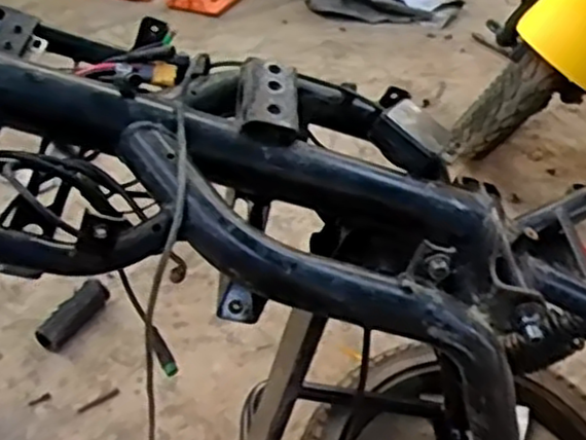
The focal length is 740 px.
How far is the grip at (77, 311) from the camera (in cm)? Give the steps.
Endpoints: (41, 345), (104, 285)
Physical size ≈ 10.6 cm
Apparent size = √((104 − 41)² + (345 − 285)²) = 87 px
Depth = focal length × physical size / apparent size = 740 × 10.6 / 87 = 90.2 cm
